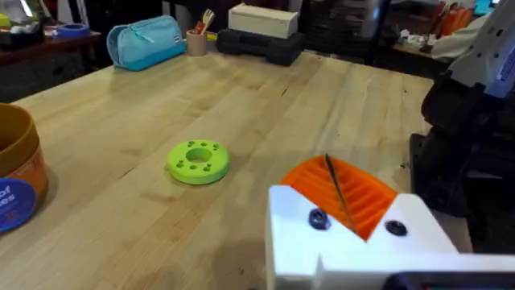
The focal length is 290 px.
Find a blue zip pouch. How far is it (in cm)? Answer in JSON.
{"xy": [146, 40], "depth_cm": 73.1}
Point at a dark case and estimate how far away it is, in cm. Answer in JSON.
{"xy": [282, 50], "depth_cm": 83.6}
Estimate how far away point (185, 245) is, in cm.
33.2
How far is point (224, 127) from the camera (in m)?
0.545
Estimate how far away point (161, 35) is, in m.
0.772
